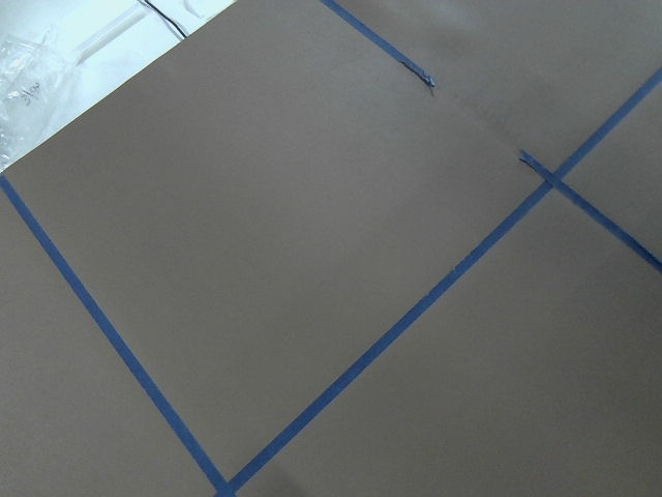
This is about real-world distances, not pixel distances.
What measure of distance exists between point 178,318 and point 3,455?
18.3cm

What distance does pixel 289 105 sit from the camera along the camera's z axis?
1.672 ft

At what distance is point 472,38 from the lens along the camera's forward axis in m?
0.523

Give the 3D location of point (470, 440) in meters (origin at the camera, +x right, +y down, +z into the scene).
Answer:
(0.112, 0.153, 0.390)

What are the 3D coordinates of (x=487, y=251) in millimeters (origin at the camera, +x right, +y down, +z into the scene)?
(144, 0, 443)

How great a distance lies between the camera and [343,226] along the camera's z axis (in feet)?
1.509

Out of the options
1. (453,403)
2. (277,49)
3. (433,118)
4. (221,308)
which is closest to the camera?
(453,403)

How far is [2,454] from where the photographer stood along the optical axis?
40.9 centimetres

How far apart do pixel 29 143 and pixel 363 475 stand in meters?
0.580

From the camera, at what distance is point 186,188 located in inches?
19.05

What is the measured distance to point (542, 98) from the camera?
0.492 meters

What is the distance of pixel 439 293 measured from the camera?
17.02 inches

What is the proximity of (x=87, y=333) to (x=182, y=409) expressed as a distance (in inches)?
4.58

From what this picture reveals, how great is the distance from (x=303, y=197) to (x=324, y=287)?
3.71 inches

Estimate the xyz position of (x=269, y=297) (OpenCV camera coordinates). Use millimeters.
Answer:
(-57, 42, 441)

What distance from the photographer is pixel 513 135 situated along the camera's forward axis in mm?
481

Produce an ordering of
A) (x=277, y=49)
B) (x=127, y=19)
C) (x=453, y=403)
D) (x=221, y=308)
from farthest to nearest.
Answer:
(x=127, y=19) > (x=277, y=49) > (x=221, y=308) > (x=453, y=403)

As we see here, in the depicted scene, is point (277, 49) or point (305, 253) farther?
point (277, 49)

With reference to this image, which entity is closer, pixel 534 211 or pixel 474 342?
pixel 474 342

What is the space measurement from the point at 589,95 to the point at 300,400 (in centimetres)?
41.4

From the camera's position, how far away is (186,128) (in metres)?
0.508

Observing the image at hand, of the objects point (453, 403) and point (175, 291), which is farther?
point (175, 291)

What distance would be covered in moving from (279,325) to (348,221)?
0.118m
